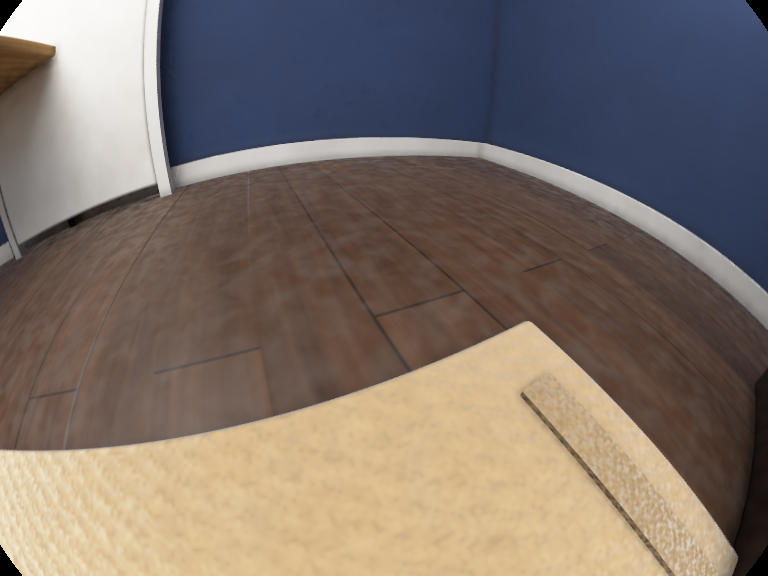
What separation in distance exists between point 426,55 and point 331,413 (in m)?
1.51

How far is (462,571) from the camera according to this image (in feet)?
0.32

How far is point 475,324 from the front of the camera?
307 millimetres

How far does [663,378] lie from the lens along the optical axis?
0.22 m

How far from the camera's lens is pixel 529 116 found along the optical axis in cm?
112.1

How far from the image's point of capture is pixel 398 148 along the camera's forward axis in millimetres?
1235

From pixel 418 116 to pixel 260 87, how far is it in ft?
2.52

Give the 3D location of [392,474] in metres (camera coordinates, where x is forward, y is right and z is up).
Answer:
(0.153, 0.006, -0.121)

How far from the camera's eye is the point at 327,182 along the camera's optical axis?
30.98 inches

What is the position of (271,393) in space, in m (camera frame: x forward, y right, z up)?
(0.222, -0.100, -0.094)

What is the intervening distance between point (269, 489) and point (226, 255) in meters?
0.39

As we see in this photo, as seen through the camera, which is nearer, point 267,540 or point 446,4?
point 267,540

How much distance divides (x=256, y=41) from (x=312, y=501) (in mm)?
1342

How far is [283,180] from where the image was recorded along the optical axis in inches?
32.39

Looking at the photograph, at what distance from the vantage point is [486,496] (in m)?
0.14

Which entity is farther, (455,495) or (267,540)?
(455,495)

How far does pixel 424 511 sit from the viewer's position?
132mm

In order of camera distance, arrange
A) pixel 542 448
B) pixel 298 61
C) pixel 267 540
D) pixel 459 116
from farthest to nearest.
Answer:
pixel 459 116 > pixel 298 61 > pixel 542 448 > pixel 267 540

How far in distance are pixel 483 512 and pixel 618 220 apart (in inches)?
43.51

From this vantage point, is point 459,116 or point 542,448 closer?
point 542,448

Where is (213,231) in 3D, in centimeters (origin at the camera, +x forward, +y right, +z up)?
(49.9, -35.6, 11.8)

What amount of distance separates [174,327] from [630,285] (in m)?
0.75

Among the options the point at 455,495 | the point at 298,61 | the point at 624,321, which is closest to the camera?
the point at 455,495
